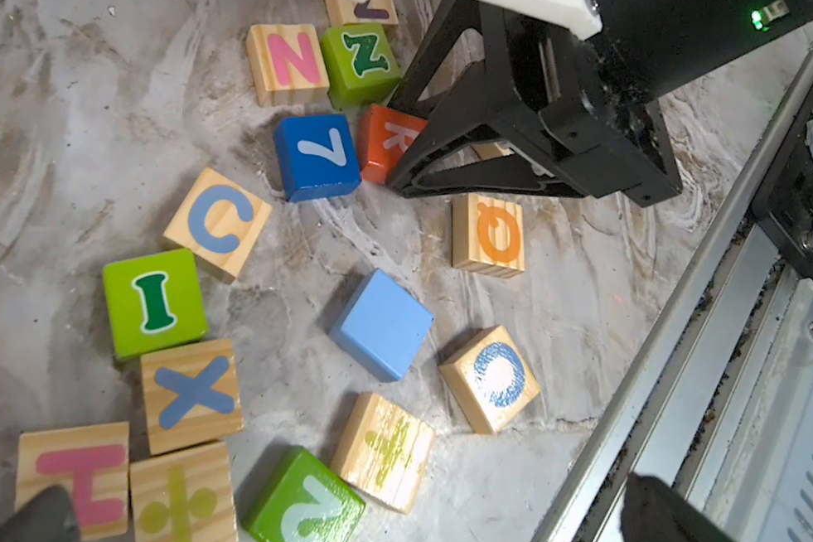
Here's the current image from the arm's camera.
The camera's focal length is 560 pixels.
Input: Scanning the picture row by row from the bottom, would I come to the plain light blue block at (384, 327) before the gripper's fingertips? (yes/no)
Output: no
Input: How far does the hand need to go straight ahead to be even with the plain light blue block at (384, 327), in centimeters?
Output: 10.7 centimeters
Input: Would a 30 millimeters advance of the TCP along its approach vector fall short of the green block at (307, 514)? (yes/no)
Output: yes
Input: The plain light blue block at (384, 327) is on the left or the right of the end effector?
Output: right
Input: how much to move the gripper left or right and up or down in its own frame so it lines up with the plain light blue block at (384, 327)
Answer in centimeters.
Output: right 1.1 centimeters / down 5.1 centimeters
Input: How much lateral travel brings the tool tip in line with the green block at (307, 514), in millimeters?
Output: left 16 millimeters
